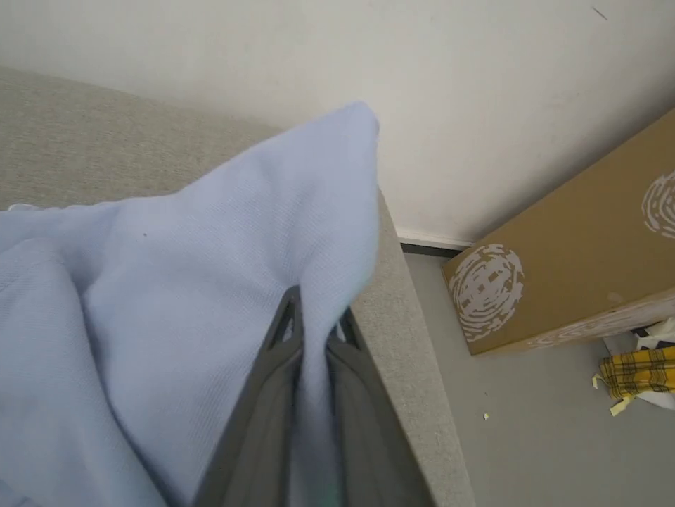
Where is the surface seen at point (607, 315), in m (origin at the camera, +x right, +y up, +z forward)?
(0.477, -0.109, 0.632)

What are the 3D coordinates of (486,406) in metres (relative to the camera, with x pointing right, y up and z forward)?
(0.310, -0.320, 0.743)

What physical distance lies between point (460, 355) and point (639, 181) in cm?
46.6

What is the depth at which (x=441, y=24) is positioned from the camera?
1.407 feet

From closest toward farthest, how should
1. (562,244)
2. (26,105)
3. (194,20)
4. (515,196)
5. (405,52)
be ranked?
1. (26,105)
2. (194,20)
3. (405,52)
4. (562,244)
5. (515,196)

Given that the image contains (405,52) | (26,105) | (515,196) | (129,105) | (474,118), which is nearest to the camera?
(26,105)

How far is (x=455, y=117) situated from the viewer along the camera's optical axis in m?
0.566

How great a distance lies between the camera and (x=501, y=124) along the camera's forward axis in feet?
1.945

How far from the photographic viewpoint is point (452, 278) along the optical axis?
0.907 meters

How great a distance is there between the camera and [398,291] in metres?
0.345

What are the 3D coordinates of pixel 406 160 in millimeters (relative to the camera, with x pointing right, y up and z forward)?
(123, 166, 633)

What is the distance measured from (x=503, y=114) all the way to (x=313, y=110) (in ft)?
1.024

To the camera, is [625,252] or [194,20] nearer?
[194,20]

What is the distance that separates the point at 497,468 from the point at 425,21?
2.491 ft

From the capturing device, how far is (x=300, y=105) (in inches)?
19.67

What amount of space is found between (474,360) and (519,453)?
0.195 metres

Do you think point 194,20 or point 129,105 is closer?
point 129,105

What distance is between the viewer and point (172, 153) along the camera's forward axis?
302 millimetres

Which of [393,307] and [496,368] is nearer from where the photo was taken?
[393,307]

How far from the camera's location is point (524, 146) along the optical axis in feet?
2.121

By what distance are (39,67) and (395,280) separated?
49.3 cm

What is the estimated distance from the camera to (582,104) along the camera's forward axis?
0.582 meters

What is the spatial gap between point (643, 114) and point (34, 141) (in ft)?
2.861
